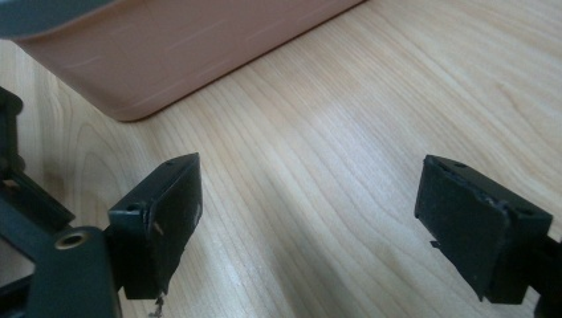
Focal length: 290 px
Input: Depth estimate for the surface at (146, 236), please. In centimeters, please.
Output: 6.3 cm
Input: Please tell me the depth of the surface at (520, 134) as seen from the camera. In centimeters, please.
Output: 14.3 cm
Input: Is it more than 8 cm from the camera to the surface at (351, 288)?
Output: yes
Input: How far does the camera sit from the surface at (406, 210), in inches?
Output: 5.3 in
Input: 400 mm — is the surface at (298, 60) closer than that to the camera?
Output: yes
